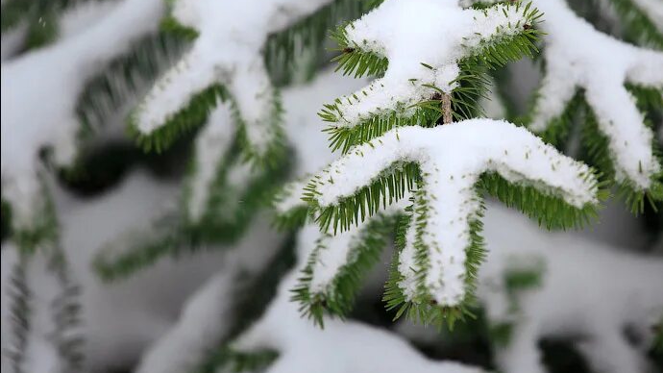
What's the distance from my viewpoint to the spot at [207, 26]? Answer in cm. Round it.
Its depth is about 57 centimeters.

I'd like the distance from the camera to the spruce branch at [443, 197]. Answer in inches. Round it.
About 16 inches.

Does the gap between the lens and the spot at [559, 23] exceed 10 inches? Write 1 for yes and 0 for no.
1

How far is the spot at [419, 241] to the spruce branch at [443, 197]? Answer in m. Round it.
~0.02 meters

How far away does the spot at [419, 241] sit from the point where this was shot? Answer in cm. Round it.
The camera is 39 centimeters from the spot at [419, 241].

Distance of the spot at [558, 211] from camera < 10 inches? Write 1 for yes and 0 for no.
0

